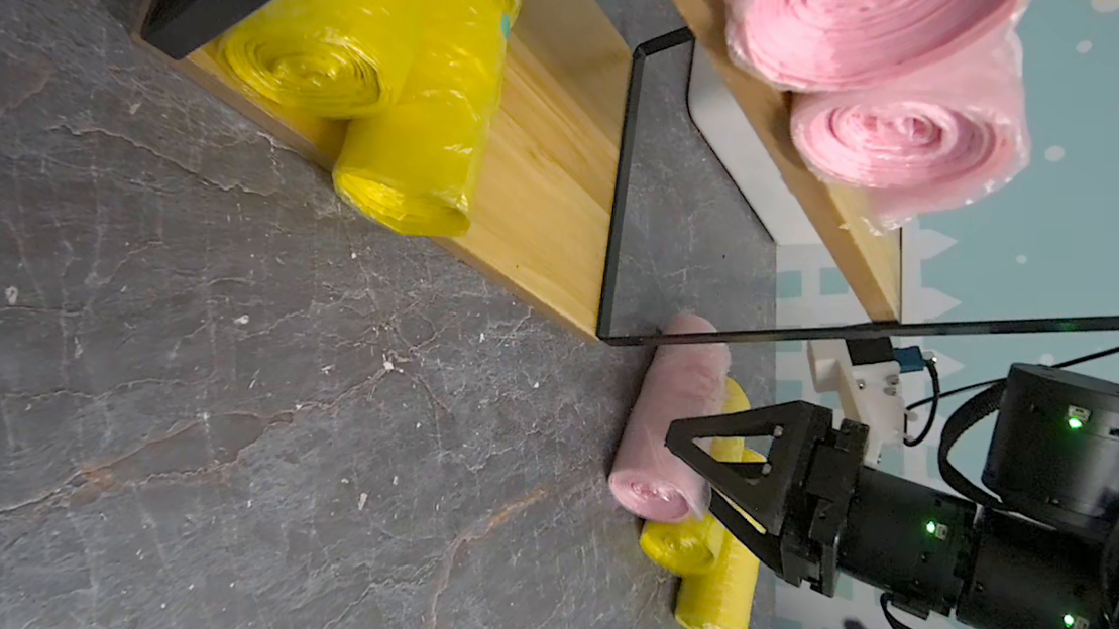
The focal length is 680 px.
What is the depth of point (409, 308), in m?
0.308
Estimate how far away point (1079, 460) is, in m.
0.300
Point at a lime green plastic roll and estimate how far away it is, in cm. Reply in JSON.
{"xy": [413, 151], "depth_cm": 25.0}
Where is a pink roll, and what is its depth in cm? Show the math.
Position in the image: (655, 487)
Edges: (652, 520), (683, 345)
Span in pixels = √((683 − 652)² + (520 − 345)²) = 178 px
True span ≈ 11.0 cm
Depth = focal length × true span ÷ span in pixels = 680 × 11.0 ÷ 178 = 42.0 cm
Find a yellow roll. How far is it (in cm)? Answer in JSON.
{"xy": [325, 50], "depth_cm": 21.8}
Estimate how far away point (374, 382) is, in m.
0.289
